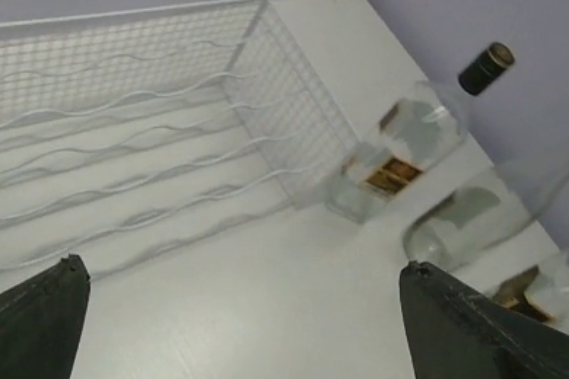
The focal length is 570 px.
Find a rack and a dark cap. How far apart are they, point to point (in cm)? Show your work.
Rack: at (137, 134), depth: about 64.1 cm
Dark cap: at (496, 57), depth: about 51.5 cm
Gap in the image plane: about 35.8 cm
Depth gap = 64.1 - 51.5 = 12.6 cm
Straight-line distance = sqrt(gap in the image plane^2 + depth gap^2) = sqrt(35.8^2 + 12.6^2) = 38.0 cm
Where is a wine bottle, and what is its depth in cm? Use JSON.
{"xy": [565, 292], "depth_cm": 54.0}
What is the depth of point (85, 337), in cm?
51.7
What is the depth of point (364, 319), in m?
0.655
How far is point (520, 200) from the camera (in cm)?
60.1
